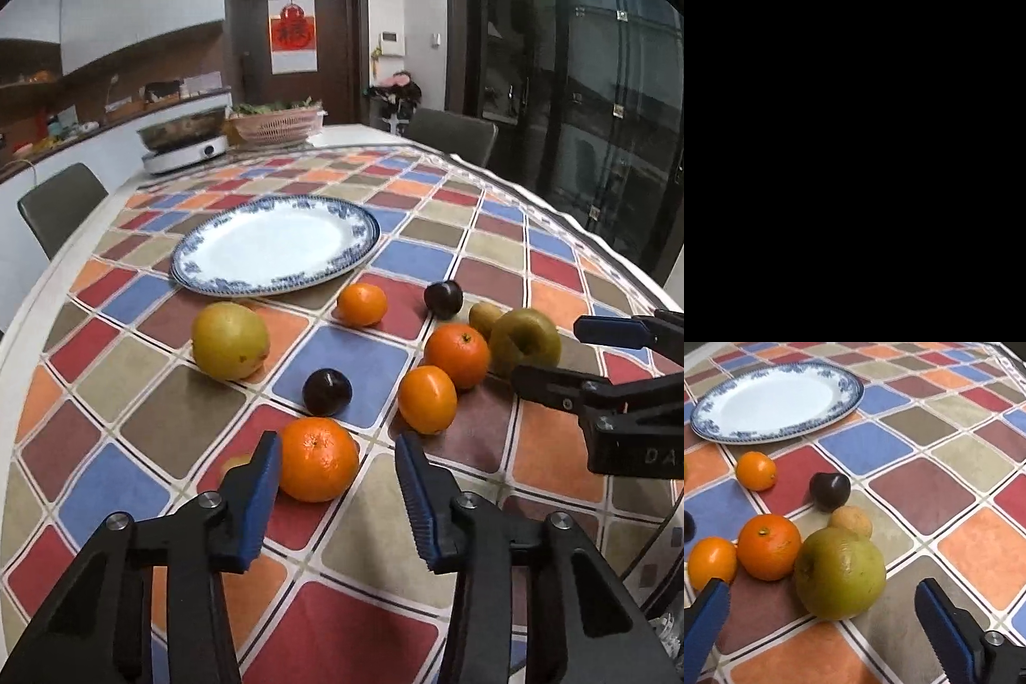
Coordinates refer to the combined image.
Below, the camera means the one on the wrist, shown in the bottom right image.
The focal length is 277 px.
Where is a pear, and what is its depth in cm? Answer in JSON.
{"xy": [839, 573], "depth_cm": 12.3}
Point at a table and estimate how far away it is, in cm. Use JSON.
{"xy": [975, 464], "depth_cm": 23.0}
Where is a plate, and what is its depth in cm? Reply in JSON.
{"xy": [774, 406], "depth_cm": 31.6}
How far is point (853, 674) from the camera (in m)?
0.13
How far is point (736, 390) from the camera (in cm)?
35.6
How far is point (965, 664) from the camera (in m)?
0.06
